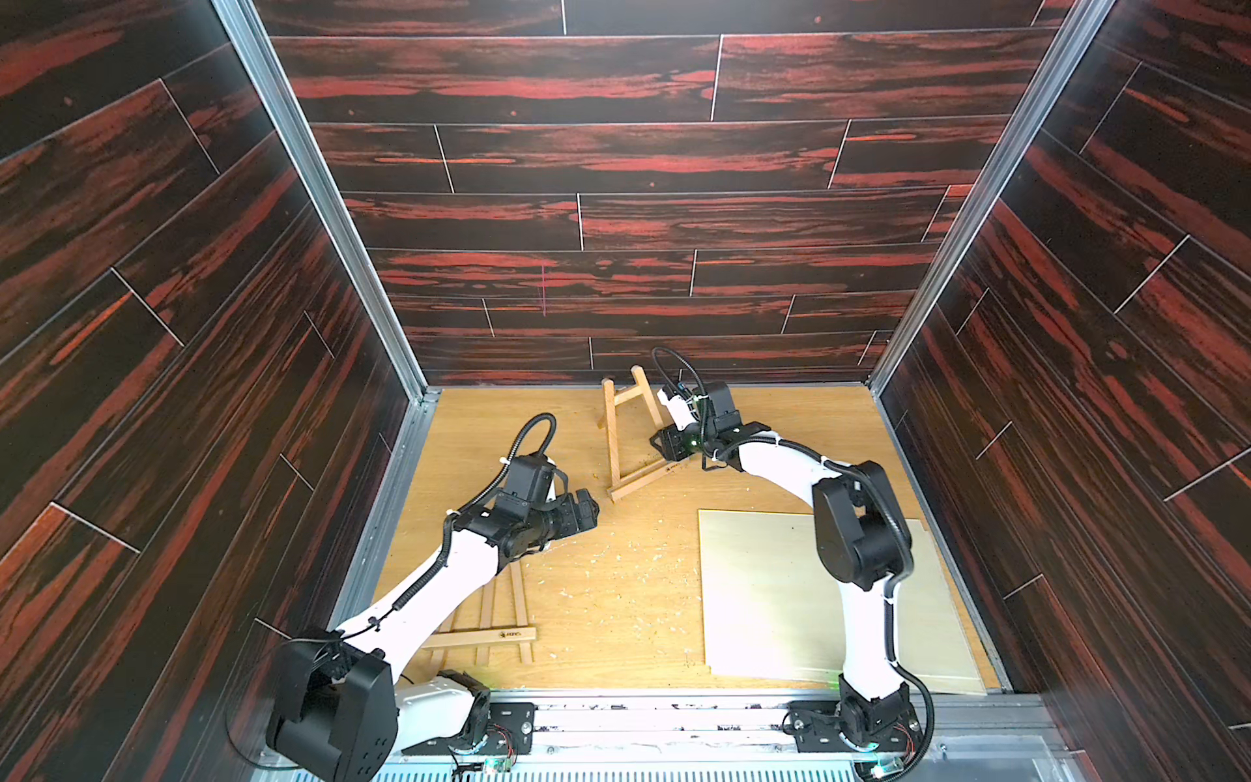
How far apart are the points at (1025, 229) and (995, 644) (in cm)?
72.9
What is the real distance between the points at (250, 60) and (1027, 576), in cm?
145.0
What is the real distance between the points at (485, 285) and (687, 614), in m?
0.767
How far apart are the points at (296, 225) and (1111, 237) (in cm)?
122.8
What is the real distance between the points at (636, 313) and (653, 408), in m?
0.226
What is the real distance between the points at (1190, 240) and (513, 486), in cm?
86.8
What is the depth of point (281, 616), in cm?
77.1
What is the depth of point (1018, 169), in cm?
81.7
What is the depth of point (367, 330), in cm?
104.2
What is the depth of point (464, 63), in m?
0.714
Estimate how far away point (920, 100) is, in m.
0.762
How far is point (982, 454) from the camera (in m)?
0.880
